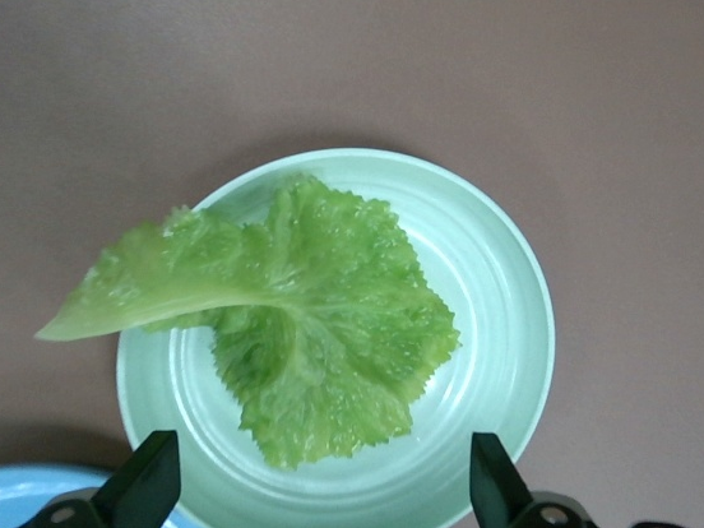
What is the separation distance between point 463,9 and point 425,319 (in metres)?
0.145

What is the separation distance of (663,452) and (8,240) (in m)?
0.372

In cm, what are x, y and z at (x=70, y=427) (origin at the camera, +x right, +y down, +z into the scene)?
(-13.3, 7.8, 23.2)

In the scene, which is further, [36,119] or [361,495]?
[361,495]

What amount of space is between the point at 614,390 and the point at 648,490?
0.252 feet

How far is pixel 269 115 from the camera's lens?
223mm

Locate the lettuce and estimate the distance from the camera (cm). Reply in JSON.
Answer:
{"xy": [314, 333], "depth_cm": 21.9}

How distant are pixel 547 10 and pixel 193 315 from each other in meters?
0.217

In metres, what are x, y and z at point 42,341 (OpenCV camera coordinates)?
(-0.140, 0.035, 0.223)

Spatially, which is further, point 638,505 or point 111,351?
point 638,505

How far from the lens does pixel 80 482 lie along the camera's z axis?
8.69 inches

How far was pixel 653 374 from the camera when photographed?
285mm

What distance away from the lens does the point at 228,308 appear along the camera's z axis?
0.720ft

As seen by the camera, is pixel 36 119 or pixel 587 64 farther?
pixel 587 64

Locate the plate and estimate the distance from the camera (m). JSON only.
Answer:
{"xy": [504, 295], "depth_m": 0.239}

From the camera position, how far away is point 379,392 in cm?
23.2

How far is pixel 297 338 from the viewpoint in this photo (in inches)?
8.49

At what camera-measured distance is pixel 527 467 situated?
0.281 m

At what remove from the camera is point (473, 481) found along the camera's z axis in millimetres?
145
